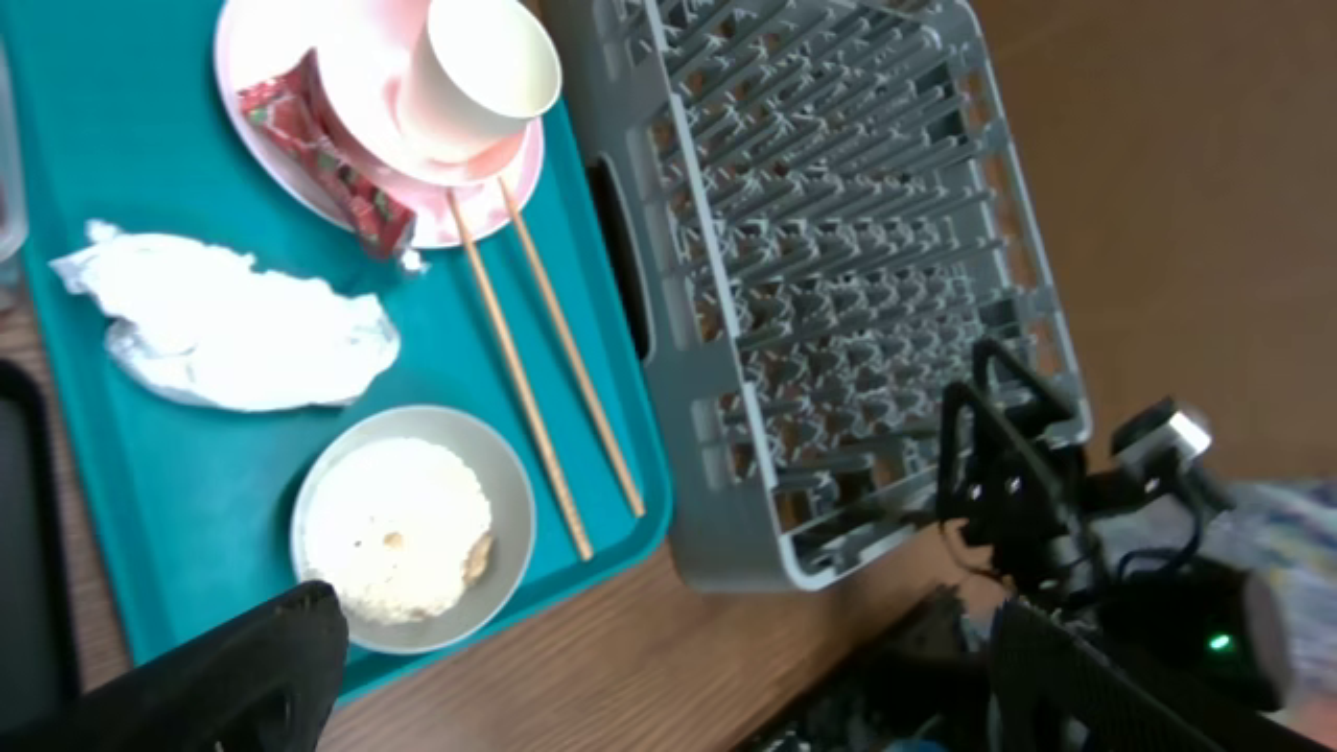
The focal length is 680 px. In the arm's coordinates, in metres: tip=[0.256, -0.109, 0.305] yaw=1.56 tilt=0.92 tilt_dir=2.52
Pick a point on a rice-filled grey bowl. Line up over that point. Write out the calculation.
Rice-filled grey bowl: at (433, 425)
Going straight down, the gripper lands at: (284, 567)
Gap right in the image ≈ 0.060 m
Gap up in the image ≈ 0.077 m
Image right, in the arm's axes = (cos(yaw), sin(yaw)) = (cos(1.56), sin(1.56)) = (0.011, 1.000)
Image up, in the arm's axes = (-sin(yaw), cos(yaw)) = (-1.000, 0.011)
Move = gap right × image right + gap up × image up = 0.060 × (0.011, 1.000) + 0.077 × (-1.000, 0.011) = (-0.076, 0.061) m
New position = tip + move = (0.256, -0.109) + (-0.076, 0.061) = (0.180, -0.048) m
Length of the move = √((-0.076)² + 0.061²) = 0.097 m
Already lined up (within 0.02 m)? 0.097 ≥ 0.02, so no
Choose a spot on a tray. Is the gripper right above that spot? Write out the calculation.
Tray: at (136, 159)
Going straight down, the gripper lands at: (284, 567)
Gap right in the image ≈ -0.092 m
Gap up in the image ≈ 0.193 m
Image right, in the arm's axes = (cos(yaw), sin(yaw)) = (cos(1.56), sin(1.56)) = (0.011, 1.000)
Image up, in the arm's axes = (-sin(yaw), cos(yaw)) = (-1.000, 0.011)
Move = gap right × image right + gap up × image up = -0.092 × (0.011, 1.000) + 0.193 × (-1.000, 0.011) = (-0.194, -0.090) m
New position = tip + move = (0.256, -0.109) + (-0.194, -0.090) = (0.062, -0.199) m
Length of the move = √((-0.194)² + (-0.090)²) = 0.214 m
Lined up (within 0.02 m)? 0.214 ≥ 0.02, so no
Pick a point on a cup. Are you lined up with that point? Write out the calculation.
Cup: at (481, 84)
Going straight down, the gripper lands at: (284, 567)
Gap right in the image ≈ 0.043 m
Gap up in the image ≈ 0.245 m
Image right, in the arm's axes = (cos(yaw), sin(yaw)) = (cos(1.56), sin(1.56)) = (0.011, 1.000)
Image up, in the arm's axes = (-sin(yaw), cos(yaw)) = (-1.000, 0.011)
Move = gap right × image right + gap up × image up = 0.043 × (0.011, 1.000) + 0.245 × (-1.000, 0.011) = (-0.245, 0.046) m
New position = tip + move = (0.256, -0.109) + (-0.245, 0.046) = (0.011, -0.063) m
Length of the move = √((-0.245)² + 0.046²) = 0.249 m
Lined up (within 0.02 m)? 0.249 ≥ 0.02, so no
